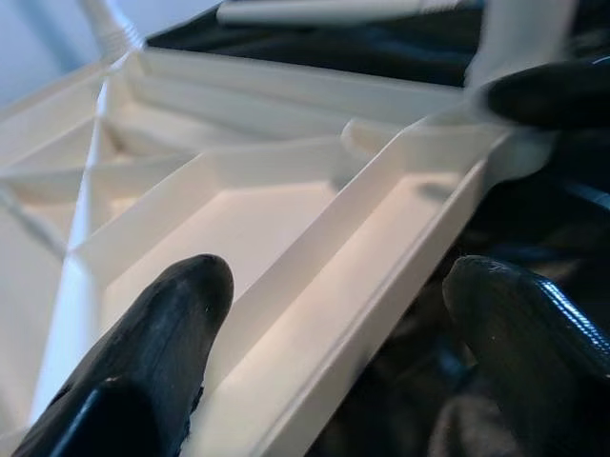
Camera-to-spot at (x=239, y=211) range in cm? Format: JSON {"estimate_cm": 21.4}
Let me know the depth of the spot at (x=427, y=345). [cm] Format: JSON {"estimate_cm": 13.9}
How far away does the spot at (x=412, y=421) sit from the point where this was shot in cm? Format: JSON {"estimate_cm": 12.4}
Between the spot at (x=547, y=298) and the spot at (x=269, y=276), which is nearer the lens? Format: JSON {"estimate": "spot at (x=547, y=298)"}
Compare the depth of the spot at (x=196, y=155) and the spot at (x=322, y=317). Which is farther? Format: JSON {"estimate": "spot at (x=196, y=155)"}
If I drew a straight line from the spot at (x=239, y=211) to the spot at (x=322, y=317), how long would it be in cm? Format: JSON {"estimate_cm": 9.1}
